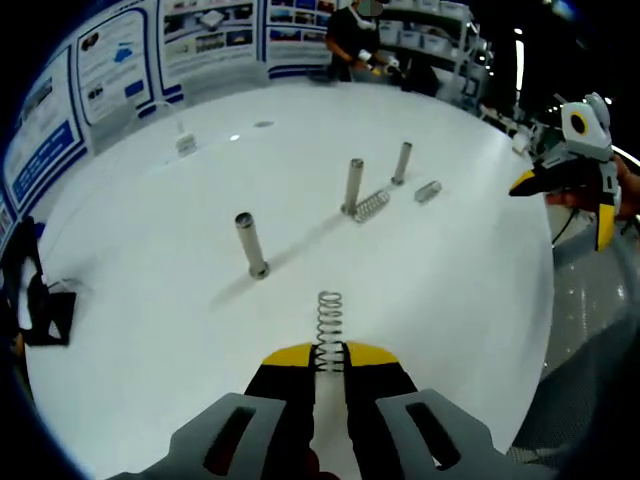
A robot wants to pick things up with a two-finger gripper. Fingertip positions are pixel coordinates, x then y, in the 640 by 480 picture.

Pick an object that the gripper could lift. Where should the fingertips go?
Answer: [[416, 187], [435, 200]]

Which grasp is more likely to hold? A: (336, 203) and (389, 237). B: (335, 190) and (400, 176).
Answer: B

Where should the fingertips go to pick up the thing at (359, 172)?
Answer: [[341, 174], [375, 202]]

